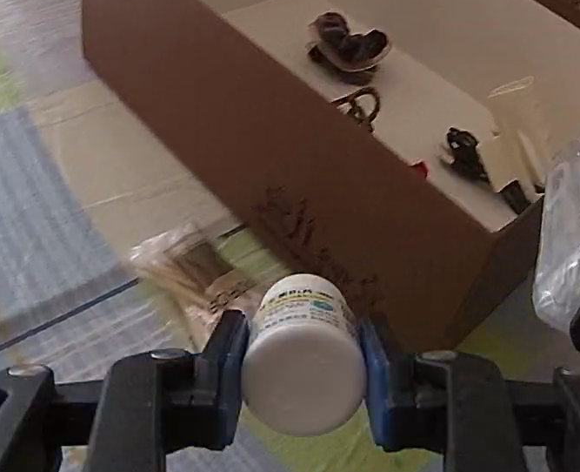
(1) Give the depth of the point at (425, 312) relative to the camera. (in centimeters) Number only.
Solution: 29.8
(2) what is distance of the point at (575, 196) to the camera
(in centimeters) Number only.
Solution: 20.1
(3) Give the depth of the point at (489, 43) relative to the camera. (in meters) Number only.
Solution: 0.480
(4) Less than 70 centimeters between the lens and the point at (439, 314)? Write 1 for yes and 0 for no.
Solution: 1
